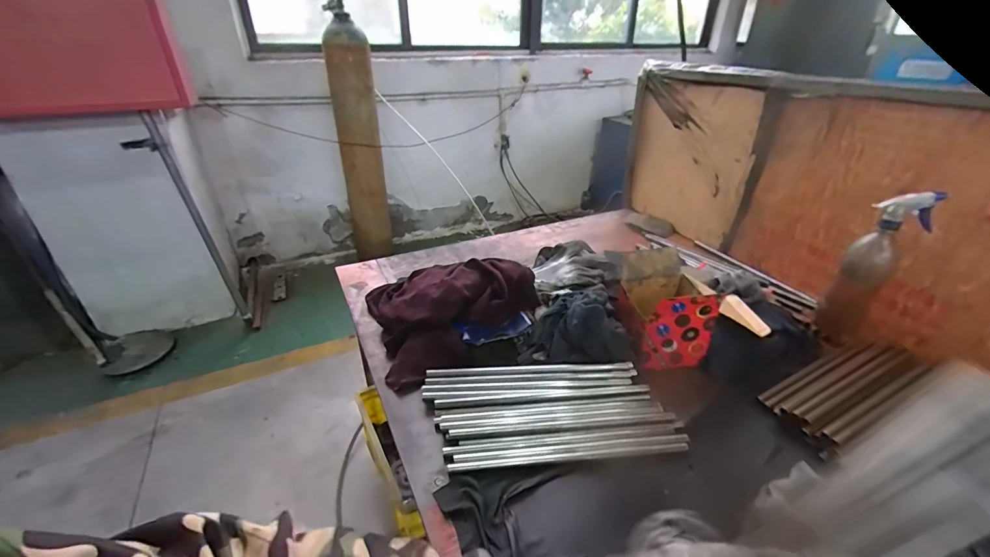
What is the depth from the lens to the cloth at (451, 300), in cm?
86.5
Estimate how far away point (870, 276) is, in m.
0.749
